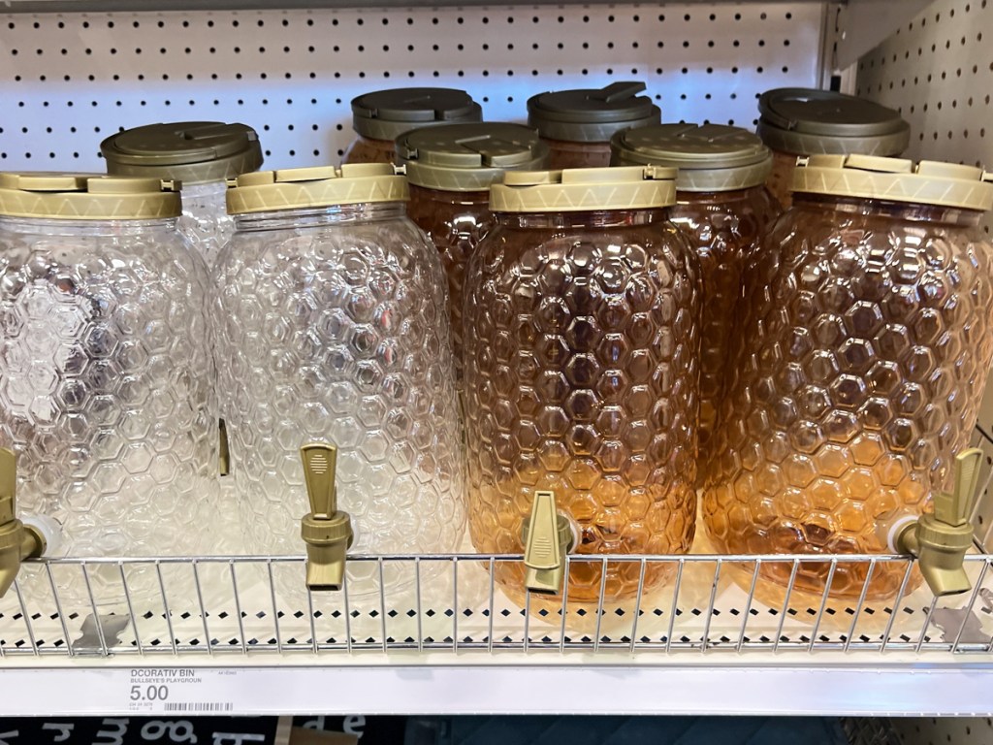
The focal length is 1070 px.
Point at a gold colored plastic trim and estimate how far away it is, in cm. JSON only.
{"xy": [585, 190], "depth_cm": 60.5}
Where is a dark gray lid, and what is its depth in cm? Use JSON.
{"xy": [183, 151], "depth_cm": 76.0}
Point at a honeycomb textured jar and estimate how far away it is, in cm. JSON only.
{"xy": [584, 386], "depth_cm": 68.3}
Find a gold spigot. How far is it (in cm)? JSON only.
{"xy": [324, 520], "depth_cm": 61.2}
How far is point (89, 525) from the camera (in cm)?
71.2
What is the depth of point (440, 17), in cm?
97.9
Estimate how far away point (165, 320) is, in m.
0.69
